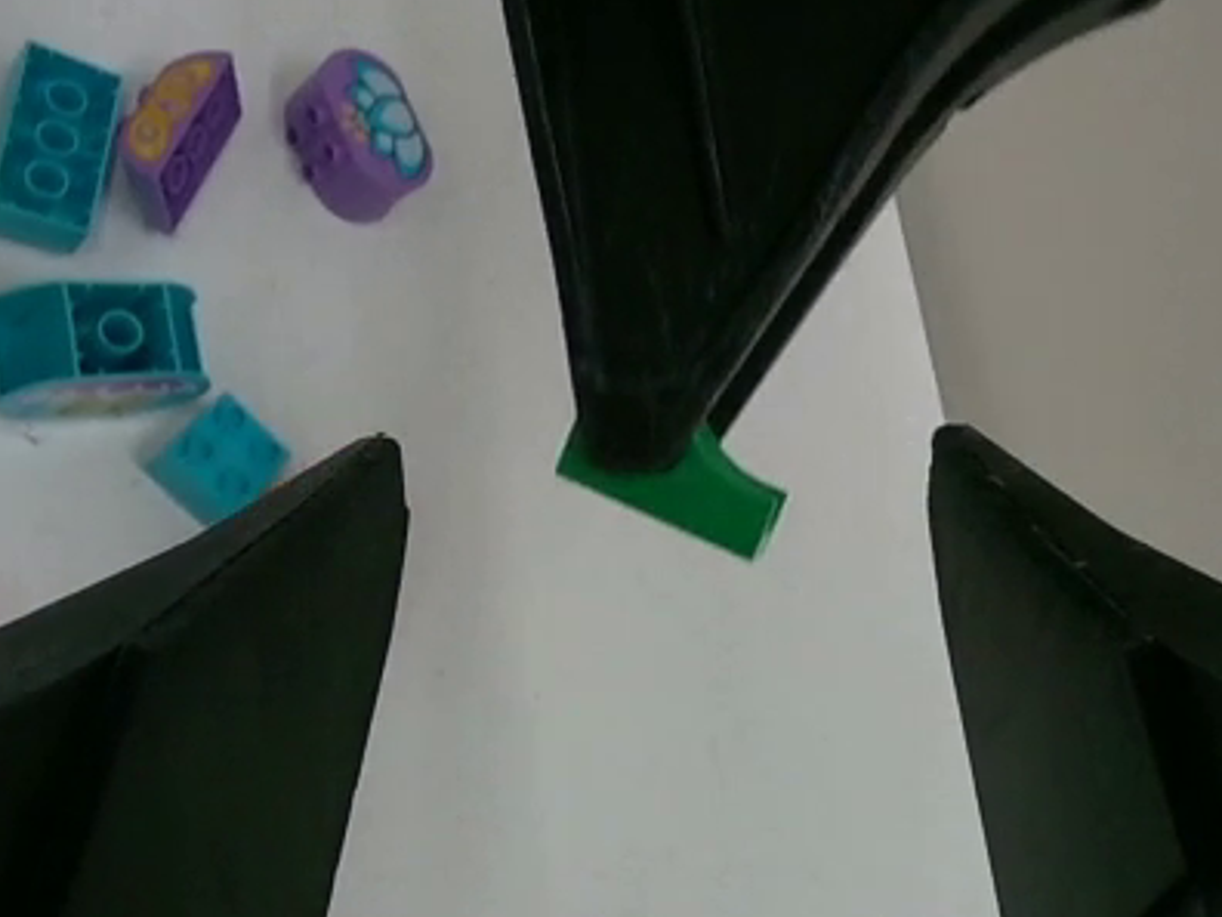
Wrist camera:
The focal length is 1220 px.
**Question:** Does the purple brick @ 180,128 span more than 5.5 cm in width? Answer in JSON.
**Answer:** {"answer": false}

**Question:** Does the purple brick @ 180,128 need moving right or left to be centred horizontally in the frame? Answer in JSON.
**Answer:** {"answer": "right"}

